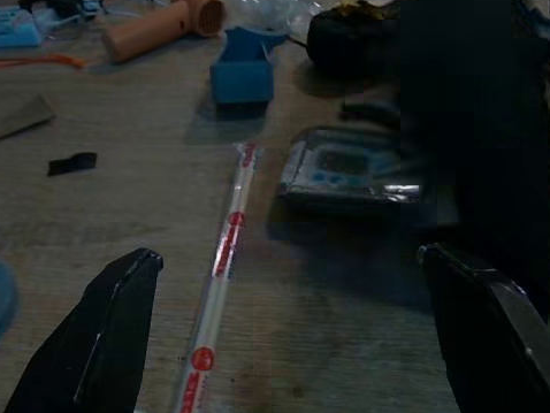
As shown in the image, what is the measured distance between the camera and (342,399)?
0.647 feet

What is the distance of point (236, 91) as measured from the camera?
0.328m

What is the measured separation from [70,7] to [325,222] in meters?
0.382

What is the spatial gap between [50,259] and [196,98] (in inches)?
7.08

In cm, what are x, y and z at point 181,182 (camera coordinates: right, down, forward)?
(-6.2, -1.5, 29.8)

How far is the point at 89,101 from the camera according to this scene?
375mm

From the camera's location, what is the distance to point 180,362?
20.9 cm

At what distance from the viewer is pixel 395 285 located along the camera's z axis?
23.9 centimetres

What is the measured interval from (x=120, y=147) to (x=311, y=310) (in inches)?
7.36

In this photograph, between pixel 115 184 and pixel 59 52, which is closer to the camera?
pixel 115 184

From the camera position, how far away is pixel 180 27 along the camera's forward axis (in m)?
0.438

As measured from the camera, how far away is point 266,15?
0.424 metres

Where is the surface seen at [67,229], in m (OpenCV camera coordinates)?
(-0.124, 0.014, 0.269)

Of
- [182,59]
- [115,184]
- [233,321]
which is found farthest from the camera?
[182,59]

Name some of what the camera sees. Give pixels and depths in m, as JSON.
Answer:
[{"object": "white straw", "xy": [219, 284], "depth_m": 0.239}]

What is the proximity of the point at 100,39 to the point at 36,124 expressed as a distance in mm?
152

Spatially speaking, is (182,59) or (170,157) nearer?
(170,157)

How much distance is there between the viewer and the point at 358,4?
39.6 cm
